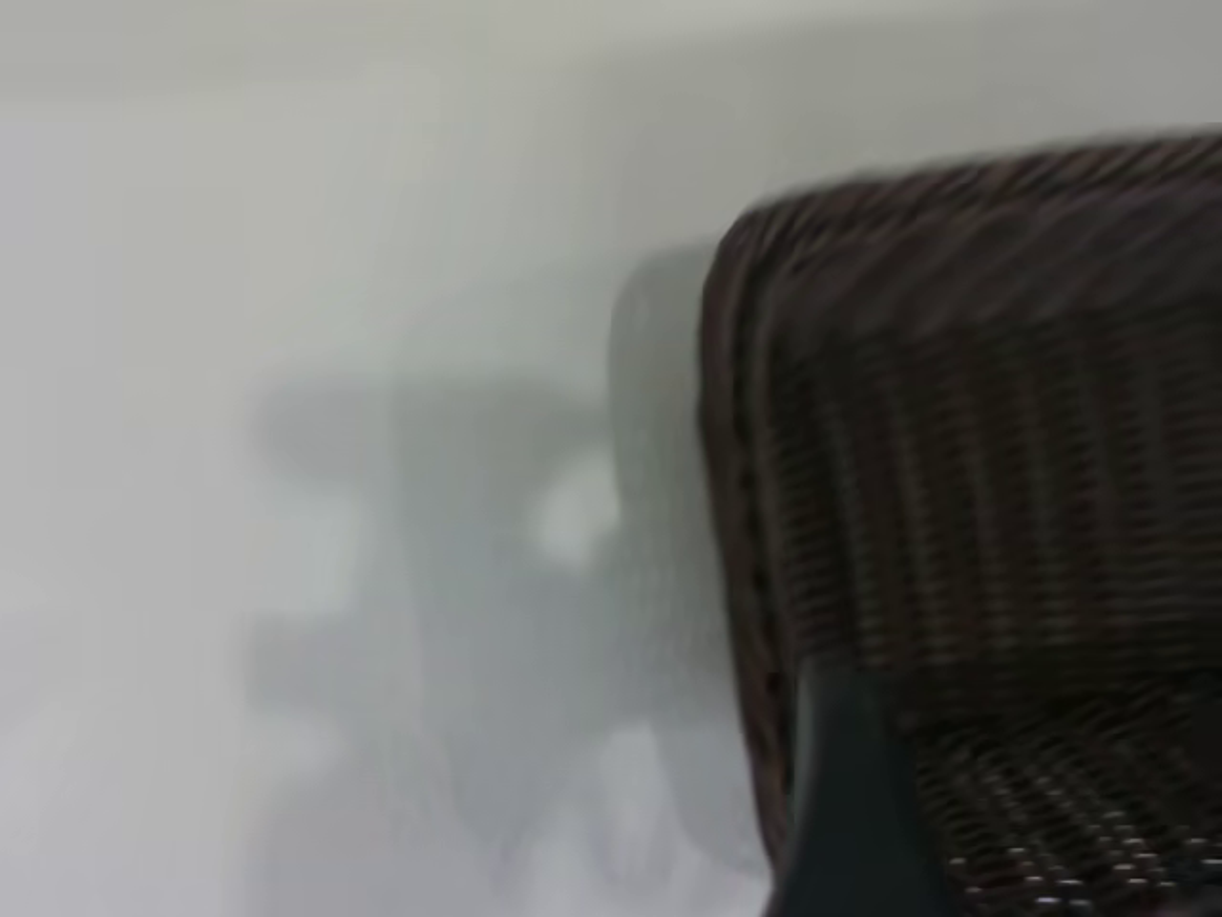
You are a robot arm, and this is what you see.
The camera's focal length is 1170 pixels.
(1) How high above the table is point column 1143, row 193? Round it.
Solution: Its height is 10 centimetres.
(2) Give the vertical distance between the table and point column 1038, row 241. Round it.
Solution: Its height is 7 centimetres.
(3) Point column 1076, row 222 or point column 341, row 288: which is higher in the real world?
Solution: Point column 1076, row 222 is higher.
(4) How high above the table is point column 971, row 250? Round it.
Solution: Its height is 7 centimetres.
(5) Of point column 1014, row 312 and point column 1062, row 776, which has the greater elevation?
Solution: Point column 1062, row 776 is higher.
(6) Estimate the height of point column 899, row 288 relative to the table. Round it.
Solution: Its height is 4 centimetres.
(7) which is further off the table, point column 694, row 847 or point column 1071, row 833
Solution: It's point column 1071, row 833.
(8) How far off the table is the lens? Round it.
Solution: The camera is at 37 centimetres.
